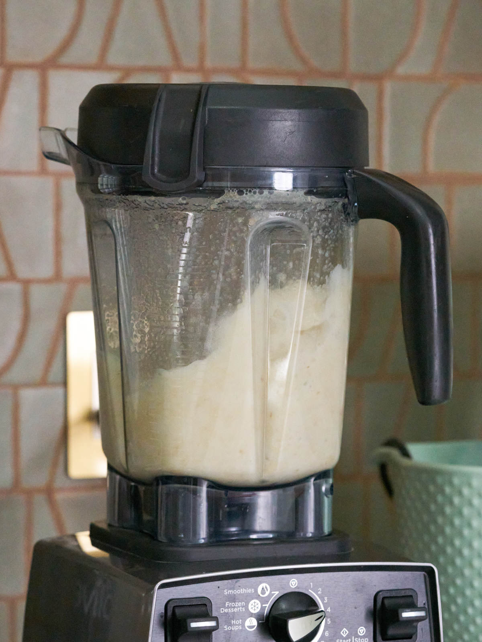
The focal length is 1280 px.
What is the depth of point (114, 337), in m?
0.777
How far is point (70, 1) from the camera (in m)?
0.961
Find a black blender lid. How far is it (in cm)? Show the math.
Pixel: (221, 129)
Endpoints: (80, 129), (366, 126)
Apparent span = sqrt((366 - 80)^2 + (129 - 126)^2) = 286 px
True span: about 15.9 cm
Distance from the camera = focal length * true span / apparent span = 1280 * 15.9 / 286 = 71.2 cm
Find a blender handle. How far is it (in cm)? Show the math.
Pixel: (416, 275)
Endpoints: (391, 175), (445, 401)
Apparent span = sqrt((445 - 391)^2 + (401 - 175)^2) = 232 px
True span: about 13.2 cm
Distance from the camera = focal length * true span / apparent span = 1280 * 13.2 / 232 = 72.8 cm
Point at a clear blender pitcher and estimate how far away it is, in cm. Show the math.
Pixel: (237, 298)
Endpoints: (234, 536), (237, 86)
Apparent span = sqrt((237 - 234)^2 + (536 - 86)^2) = 450 px
True span: about 26.1 cm
Distance from the camera = focal length * true span / apparent span = 1280 * 26.1 / 450 = 74.2 cm
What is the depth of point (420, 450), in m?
0.970
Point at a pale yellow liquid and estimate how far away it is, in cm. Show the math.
Pixel: (252, 394)
Endpoints: (139, 479), (349, 315)
Apparent span = sqrt((349 - 139)^2 + (479 - 315)^2) = 266 px
True span: about 15.5 cm
Distance from the camera = focal length * true span / apparent span = 1280 * 15.5 / 266 = 74.6 cm
